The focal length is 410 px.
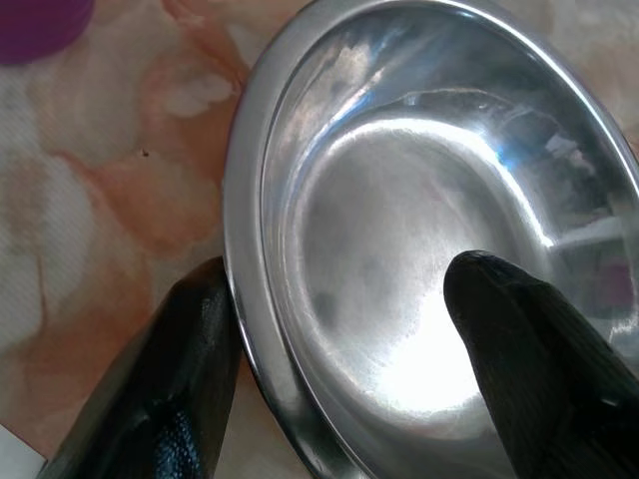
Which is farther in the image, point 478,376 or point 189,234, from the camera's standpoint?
point 189,234

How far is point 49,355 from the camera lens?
9.9 centimetres

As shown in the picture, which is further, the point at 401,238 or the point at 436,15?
the point at 401,238

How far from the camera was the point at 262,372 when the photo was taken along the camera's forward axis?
0.077 metres

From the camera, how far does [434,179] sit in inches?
6.27

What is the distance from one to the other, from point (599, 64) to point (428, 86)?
0.584 feet

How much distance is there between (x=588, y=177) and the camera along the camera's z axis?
0.158 m

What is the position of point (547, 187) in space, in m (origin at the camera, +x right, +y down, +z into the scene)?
(0.093, -0.023, 0.166)

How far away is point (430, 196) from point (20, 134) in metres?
0.132

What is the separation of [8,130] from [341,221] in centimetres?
9.6

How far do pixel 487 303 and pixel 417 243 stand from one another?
67 millimetres

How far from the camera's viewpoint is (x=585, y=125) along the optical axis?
15.2 centimetres

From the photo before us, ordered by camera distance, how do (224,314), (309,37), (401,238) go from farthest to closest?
(401,238), (309,37), (224,314)

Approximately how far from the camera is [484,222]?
6.54 inches

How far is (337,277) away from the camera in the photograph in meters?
0.130

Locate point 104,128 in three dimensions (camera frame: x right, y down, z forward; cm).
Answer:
(-6.5, -3.4, 12.0)

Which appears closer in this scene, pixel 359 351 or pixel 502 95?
pixel 359 351

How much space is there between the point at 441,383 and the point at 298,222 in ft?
0.240

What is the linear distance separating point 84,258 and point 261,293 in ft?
0.194

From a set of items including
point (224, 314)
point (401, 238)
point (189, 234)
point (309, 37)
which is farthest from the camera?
point (401, 238)

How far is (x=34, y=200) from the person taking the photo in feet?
0.345

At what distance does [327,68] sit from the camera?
0.384 feet

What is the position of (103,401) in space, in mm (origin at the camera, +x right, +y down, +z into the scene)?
(-32, 23, 59)
